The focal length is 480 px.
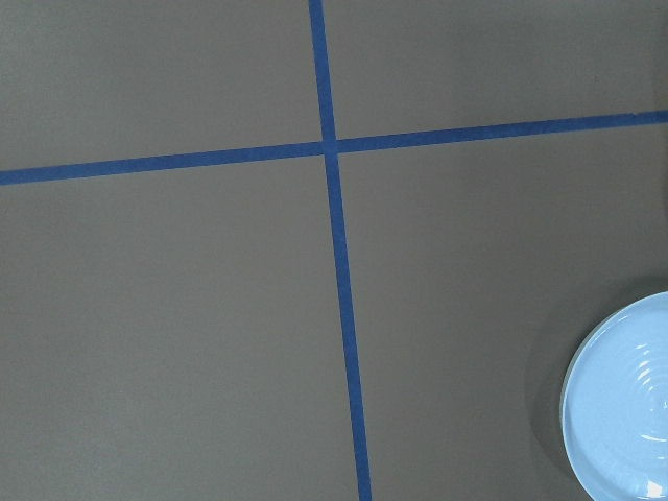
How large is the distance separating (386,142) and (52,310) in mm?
276

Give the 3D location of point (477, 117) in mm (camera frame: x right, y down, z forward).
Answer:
(108, -101, 363)

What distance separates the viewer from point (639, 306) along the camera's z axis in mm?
362

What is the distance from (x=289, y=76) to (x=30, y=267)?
0.24m

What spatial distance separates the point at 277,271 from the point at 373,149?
116 mm

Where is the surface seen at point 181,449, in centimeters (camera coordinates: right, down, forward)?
(-11.6, 14.9, 36.7)

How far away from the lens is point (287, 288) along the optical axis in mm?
364

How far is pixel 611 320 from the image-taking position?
14.31 inches

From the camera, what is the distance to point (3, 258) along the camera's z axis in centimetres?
35.3

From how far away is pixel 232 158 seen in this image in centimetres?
35.6

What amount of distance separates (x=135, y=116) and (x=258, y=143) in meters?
0.09

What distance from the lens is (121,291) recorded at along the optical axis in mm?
358

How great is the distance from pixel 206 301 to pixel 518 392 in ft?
0.82

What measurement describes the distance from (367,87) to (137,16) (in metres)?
0.17

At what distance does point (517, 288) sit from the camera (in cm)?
37.2

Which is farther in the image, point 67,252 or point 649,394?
point 649,394

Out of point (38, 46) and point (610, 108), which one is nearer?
point (38, 46)

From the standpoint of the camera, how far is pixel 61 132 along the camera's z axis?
0.35 m

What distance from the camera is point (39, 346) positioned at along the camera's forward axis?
0.36 metres

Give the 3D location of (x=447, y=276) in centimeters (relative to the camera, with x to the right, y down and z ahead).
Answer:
(8.6, 1.8, 36.9)
